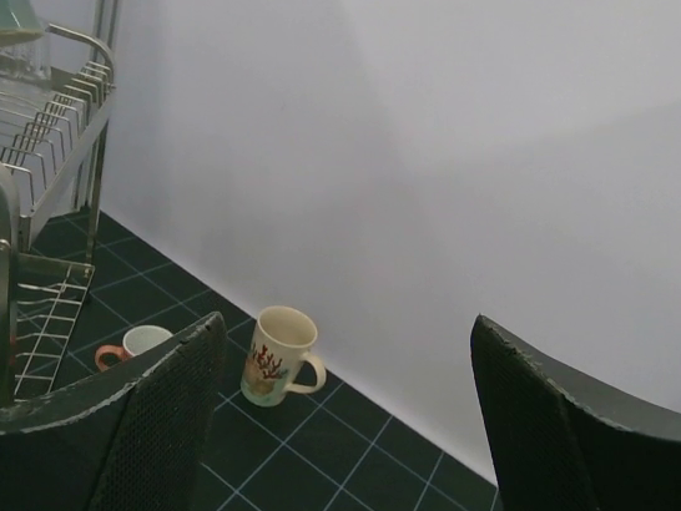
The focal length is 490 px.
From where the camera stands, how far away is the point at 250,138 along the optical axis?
0.86 metres

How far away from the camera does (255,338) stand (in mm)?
724

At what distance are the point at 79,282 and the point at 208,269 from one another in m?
0.25

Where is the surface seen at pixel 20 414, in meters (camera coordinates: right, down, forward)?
(-0.049, 0.024, 0.075)

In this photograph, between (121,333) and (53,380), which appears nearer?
(53,380)

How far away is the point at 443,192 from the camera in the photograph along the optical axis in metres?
0.73

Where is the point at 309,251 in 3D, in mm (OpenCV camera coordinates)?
(-53, -8, 862)

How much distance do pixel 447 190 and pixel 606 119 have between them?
22.7 cm

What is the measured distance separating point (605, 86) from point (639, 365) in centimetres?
38.4

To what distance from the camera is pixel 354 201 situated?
797mm

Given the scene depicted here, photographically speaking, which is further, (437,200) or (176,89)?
(176,89)

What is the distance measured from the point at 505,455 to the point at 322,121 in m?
0.73

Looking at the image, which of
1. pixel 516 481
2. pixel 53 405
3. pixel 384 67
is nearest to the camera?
pixel 53 405

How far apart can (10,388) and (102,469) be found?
41.6cm

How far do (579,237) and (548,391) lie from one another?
0.64 metres

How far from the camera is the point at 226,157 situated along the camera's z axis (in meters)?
0.89

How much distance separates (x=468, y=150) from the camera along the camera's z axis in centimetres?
69.7

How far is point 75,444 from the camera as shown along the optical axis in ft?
0.23

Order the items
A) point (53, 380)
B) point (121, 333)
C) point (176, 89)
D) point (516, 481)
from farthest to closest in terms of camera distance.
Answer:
point (176, 89) > point (121, 333) > point (53, 380) > point (516, 481)

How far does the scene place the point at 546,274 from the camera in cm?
69.2

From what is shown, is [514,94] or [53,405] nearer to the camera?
[53,405]

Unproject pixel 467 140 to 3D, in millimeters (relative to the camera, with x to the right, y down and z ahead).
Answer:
(181, -165, 694)

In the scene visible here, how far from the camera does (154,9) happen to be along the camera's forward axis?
0.87 m
